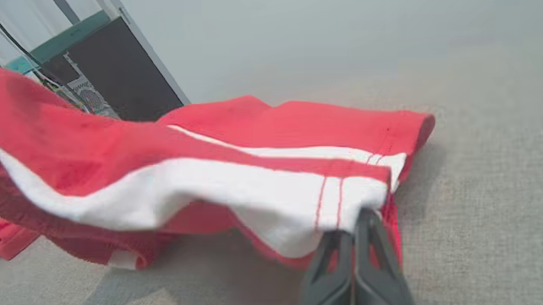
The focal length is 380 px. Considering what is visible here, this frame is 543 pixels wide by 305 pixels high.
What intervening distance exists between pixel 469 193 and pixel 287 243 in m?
0.115

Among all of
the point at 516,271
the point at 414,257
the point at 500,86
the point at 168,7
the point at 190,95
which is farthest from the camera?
the point at 190,95

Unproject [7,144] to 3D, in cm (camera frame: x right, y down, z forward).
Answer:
(-10.4, -0.2, 17.2)

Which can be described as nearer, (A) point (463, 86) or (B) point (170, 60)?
(A) point (463, 86)

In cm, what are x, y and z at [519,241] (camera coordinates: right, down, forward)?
(10.6, 3.8, 14.3)

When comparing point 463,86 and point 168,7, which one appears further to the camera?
point 168,7

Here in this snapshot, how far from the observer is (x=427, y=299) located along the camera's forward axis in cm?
14.4

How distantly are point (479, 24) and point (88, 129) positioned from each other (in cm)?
59.2

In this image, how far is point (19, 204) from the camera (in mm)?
212

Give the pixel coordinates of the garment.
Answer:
[287, 121]

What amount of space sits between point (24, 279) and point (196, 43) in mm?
602

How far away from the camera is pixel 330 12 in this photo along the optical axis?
0.677m

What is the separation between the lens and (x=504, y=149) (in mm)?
191

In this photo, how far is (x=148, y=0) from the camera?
2.737 feet

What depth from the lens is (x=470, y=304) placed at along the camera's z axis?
13.2 centimetres

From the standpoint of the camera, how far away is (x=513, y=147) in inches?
7.40

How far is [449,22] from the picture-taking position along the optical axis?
1.939 feet

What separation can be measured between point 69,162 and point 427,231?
160mm
